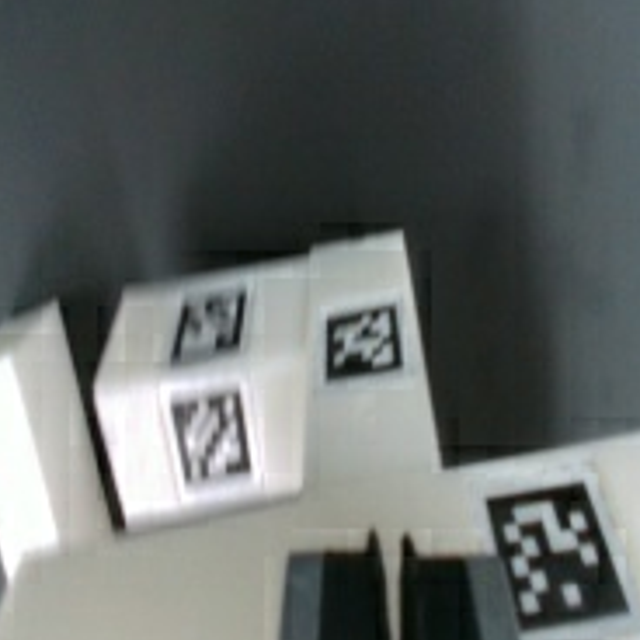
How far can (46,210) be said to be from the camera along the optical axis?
0.654 ft

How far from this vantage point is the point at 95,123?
0.19 metres

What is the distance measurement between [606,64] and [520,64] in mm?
29

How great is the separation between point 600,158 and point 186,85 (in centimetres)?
14.3

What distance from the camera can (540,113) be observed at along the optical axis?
18.4 cm

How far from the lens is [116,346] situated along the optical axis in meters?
0.15

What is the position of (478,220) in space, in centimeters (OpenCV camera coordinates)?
(5.6, -2.0, 19.3)

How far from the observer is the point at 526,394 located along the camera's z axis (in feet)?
0.67

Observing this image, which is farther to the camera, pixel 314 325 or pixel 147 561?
pixel 314 325

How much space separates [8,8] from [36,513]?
94 millimetres

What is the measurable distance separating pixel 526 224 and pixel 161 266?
131 mm

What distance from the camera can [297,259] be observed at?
0.20m

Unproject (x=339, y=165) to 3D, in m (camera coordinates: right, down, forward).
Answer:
(0.007, -0.030, 0.191)

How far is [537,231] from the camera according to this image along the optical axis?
0.631ft

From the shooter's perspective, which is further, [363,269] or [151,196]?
[151,196]

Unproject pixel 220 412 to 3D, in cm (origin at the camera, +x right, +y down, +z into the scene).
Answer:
(-3.1, 1.6, 17.3)

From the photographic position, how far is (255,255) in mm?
199

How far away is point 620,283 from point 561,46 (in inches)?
2.15

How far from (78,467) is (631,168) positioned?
0.674 ft

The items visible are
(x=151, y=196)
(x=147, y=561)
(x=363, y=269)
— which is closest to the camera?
(x=147, y=561)

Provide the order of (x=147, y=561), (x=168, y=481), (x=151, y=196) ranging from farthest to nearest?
1. (x=151, y=196)
2. (x=168, y=481)
3. (x=147, y=561)

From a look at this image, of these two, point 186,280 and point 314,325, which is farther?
point 186,280

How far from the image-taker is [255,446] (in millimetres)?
175
